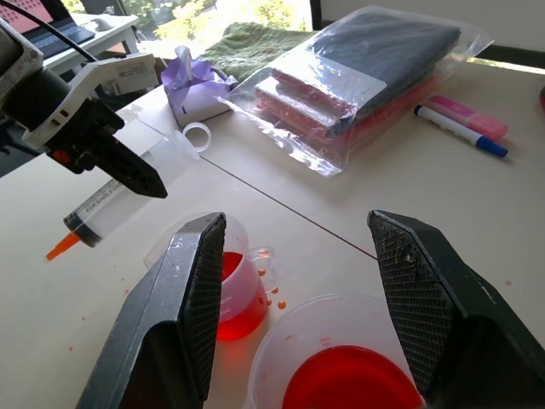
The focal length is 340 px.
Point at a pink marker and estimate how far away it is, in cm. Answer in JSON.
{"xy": [479, 123], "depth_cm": 37.7}
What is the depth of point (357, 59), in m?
0.436
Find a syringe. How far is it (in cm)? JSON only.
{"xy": [112, 204], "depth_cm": 28.8}
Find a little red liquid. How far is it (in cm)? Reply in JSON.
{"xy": [341, 377], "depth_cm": 22.0}
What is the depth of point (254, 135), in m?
0.481
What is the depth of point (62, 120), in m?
0.235
